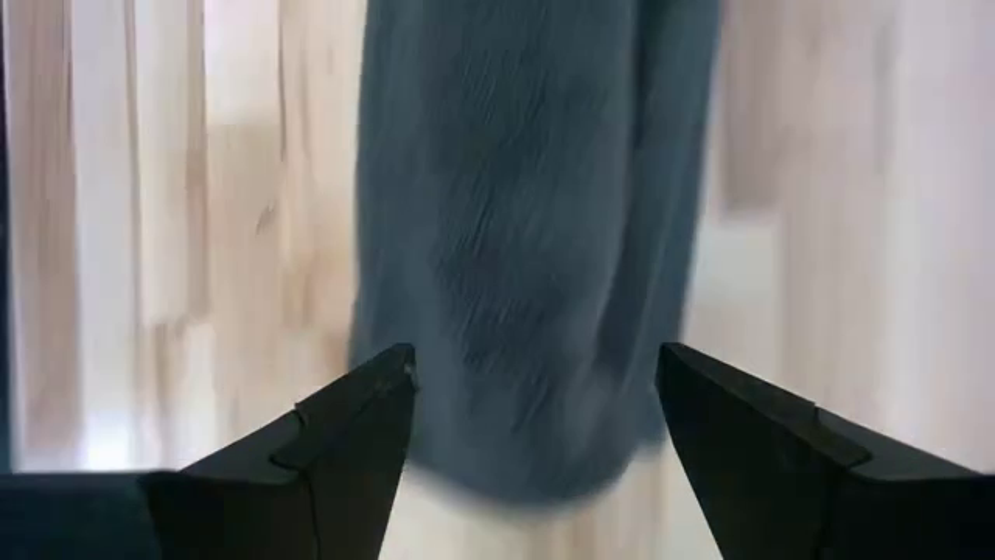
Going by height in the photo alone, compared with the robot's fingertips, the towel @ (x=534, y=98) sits higher.
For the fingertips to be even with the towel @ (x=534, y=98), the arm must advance 13.2 centimetres.
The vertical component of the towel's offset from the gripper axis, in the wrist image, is 5.3 centimetres up.
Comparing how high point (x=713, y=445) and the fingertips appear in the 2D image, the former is lower.
